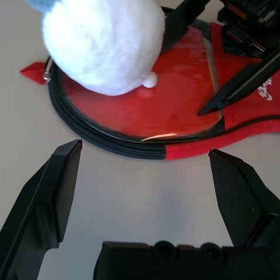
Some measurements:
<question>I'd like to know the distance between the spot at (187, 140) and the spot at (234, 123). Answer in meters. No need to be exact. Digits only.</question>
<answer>0.04</answer>
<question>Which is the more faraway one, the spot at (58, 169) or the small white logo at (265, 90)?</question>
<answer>small white logo at (265, 90)</answer>
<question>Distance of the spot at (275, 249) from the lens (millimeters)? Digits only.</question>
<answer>80</answer>
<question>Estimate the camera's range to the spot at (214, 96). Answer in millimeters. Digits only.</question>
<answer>210</answer>
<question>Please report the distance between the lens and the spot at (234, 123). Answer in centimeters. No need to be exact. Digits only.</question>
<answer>21</answer>
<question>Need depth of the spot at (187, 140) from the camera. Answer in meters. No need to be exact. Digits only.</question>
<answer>0.20</answer>
